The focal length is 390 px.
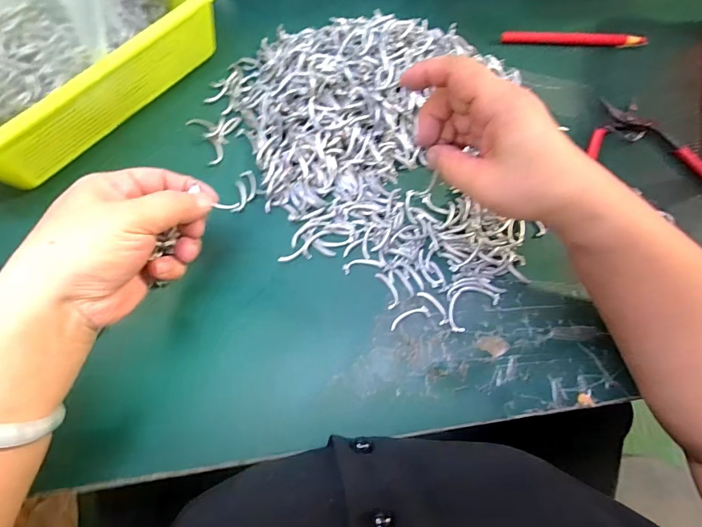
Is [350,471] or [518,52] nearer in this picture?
[350,471]

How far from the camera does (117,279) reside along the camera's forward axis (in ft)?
0.664

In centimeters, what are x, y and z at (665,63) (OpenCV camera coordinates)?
(30.0, -19.1, 37.1)

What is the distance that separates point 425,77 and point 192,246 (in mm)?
177

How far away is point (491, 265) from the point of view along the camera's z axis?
0.971ft

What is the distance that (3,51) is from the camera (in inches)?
13.37

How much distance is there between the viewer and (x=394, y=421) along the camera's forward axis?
0.844 ft

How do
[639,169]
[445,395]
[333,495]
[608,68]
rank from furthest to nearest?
[608,68]
[639,169]
[445,395]
[333,495]

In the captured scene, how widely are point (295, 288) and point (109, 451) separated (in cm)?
15.9

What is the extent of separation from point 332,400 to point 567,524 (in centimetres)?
14.4

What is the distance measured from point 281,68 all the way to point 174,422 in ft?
0.996

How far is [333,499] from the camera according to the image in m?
0.180

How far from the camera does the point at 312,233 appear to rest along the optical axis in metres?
0.309

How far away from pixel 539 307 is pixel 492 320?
3.6 cm

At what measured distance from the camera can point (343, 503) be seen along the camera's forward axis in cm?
17.6

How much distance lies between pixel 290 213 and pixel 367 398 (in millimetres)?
155

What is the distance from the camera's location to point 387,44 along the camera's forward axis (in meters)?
0.317

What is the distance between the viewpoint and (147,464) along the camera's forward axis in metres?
0.250

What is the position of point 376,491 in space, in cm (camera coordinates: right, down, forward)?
(1.2, 10.6, 18.0)

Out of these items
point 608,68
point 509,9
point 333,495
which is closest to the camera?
point 333,495

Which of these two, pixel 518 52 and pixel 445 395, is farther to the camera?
pixel 518 52

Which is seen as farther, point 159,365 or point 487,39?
point 487,39

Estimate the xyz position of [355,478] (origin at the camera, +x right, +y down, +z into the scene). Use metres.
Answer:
(0.002, 0.103, 0.186)
